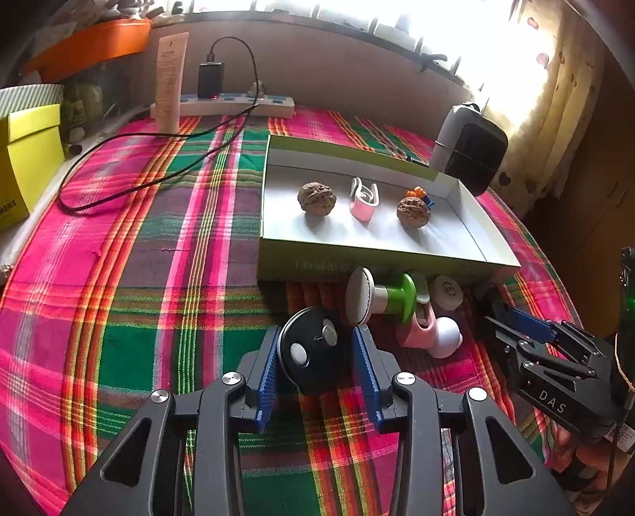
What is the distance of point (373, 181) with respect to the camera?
0.847 feet

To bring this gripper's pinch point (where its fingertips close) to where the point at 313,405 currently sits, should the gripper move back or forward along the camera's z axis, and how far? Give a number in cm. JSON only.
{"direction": "back", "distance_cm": 2.2}

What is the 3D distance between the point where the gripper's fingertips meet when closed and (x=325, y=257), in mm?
42

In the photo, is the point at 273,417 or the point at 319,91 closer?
the point at 273,417

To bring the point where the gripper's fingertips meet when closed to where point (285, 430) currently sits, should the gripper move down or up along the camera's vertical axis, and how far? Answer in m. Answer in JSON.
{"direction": "down", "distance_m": 0.042}

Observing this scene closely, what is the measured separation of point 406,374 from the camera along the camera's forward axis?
0.077 metres

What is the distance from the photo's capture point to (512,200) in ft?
2.124

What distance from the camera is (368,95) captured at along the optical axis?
0.482 metres

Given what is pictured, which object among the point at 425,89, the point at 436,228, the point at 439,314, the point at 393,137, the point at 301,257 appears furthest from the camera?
the point at 425,89

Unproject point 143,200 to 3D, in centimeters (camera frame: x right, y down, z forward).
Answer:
(-15.0, -5.9, 16.6)

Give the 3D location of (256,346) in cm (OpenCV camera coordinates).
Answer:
(-3.2, 4.0, 12.1)

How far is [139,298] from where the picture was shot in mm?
118

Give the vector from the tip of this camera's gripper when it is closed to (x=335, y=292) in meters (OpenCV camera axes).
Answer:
(0.011, -0.020, 0.022)

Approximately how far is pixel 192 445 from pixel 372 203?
20.7 cm

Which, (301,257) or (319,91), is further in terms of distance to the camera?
(319,91)

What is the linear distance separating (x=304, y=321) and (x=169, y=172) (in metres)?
0.204

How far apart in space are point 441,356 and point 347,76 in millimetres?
591

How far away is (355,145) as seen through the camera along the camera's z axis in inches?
13.12

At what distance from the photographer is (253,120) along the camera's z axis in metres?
0.320

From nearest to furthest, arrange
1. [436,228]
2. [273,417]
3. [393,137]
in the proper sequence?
[273,417], [436,228], [393,137]

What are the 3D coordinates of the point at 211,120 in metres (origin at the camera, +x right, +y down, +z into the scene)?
(-0.164, -0.229, 0.301)

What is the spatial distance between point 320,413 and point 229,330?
64 millimetres

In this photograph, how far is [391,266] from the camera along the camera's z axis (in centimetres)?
14.7

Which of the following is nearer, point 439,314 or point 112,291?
point 112,291

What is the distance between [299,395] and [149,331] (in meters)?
0.088

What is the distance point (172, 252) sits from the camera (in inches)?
5.65

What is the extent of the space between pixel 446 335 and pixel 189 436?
0.149 meters
